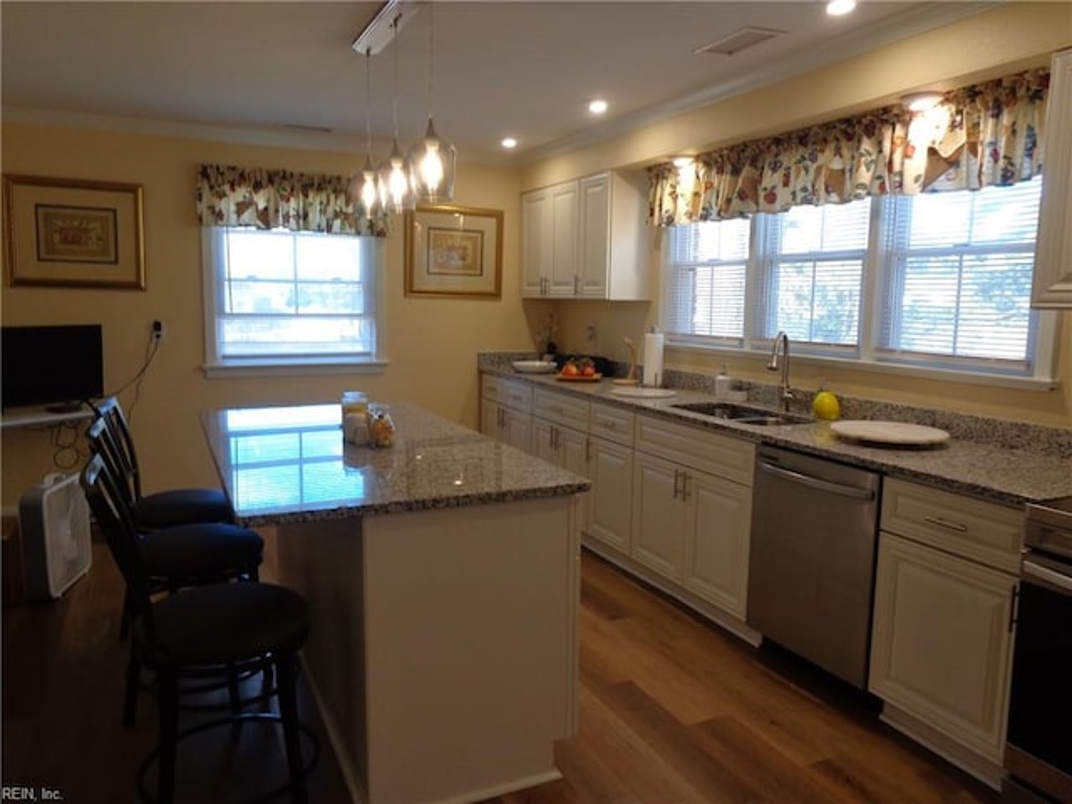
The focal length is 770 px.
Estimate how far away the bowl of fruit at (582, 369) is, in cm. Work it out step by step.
Opposite edges: (557, 373), (602, 375)
Actual size ≈ 28.6 cm
Apparent size = sqrt((602 - 557)^2 + (375 - 373)^2) = 45 px
Distance from the camera = focal length * actual size / apparent size = 770 * 28.6 / 45 = 489.4 cm
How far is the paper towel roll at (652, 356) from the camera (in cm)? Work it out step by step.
Opposite edges: (654, 331), (651, 387)
Actual size ≈ 31.7 cm
Apparent size = sqrt((654 - 651)^2 + (387 - 331)^2) = 56 px
Distance from the camera = focal length * actual size / apparent size = 770 * 31.7 / 56 = 435.9 cm
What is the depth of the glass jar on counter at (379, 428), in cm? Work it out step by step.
Opposite edges: (376, 403), (379, 448)
Actual size ≈ 15.4 cm
Apparent size = sqrt((379 - 376)^2 + (448 - 403)^2) = 45 px
Distance from the camera = focal length * actual size / apparent size = 770 * 15.4 / 45 = 263.5 cm
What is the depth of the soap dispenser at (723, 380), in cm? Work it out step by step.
Opposite edges: (724, 365), (722, 399)
Actual size ≈ 17.4 cm
Apparent size = sqrt((724 - 722)^2 + (399 - 365)^2) = 34 px
Distance from the camera = focal length * actual size / apparent size = 770 * 17.4 / 34 = 394.1 cm
